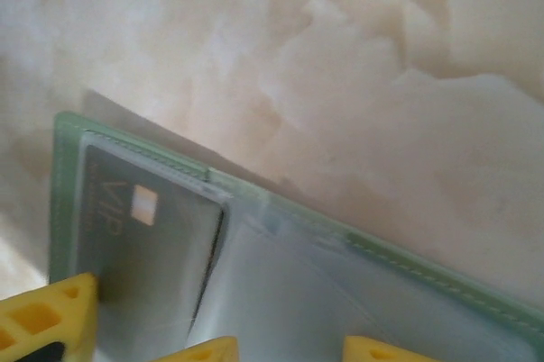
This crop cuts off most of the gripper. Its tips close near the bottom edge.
Q: lateral offset of the holder at 380,260 from the gripper fingers? I need it in cm.
A: 2.2 centimetres right.
Q: How far does the TCP still need to travel forward to reach the level of the holder at 380,260? I need it in cm.
A: Roughly 0.7 centimetres.
Q: How should the TCP move vertically in its camera image, up or down, to point straight at the holder at 380,260?
A: Up.
